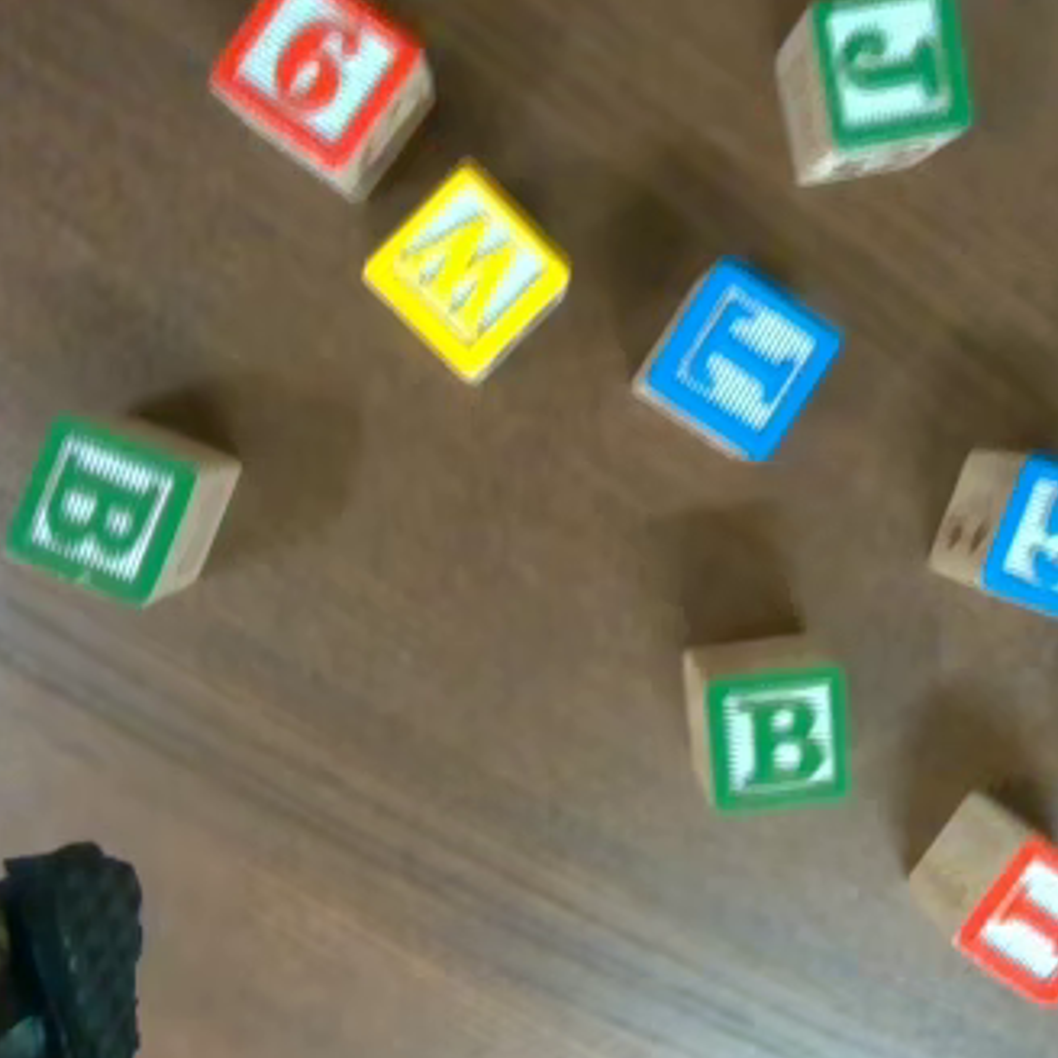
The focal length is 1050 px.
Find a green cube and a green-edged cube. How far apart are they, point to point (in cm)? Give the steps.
Green cube: at (762, 685), depth: about 22.1 cm
Green-edged cube: at (117, 520), depth: about 20.4 cm
Offset in the image plane: about 13.2 cm
Depth offset = 22.1 - 20.4 = 1.7 cm
Straight-line distance = sqrt(offset in the image plane^2 + depth offset^2) = sqrt(13.2^2 + 1.7^2) = 13.3 cm
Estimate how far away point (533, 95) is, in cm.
23.2
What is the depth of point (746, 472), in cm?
24.6
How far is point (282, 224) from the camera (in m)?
0.230
